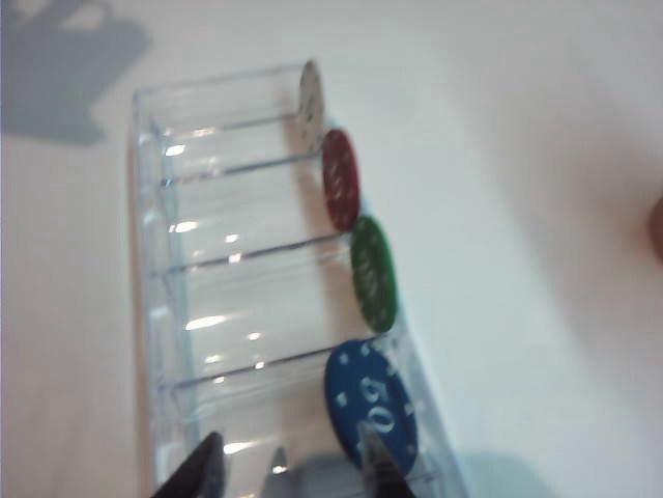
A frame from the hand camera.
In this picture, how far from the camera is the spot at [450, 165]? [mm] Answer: 204 mm, roughly.
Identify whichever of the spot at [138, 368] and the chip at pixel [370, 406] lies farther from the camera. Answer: The spot at [138, 368], I'd say.
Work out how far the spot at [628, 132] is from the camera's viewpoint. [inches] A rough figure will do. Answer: Its depth is about 8 in.
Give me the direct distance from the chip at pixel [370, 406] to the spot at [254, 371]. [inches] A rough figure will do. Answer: About 2 in, straight-line.
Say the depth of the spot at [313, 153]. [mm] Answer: I'd estimate 201 mm.
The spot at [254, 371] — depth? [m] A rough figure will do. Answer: It's roughly 0.16 m from the lens.
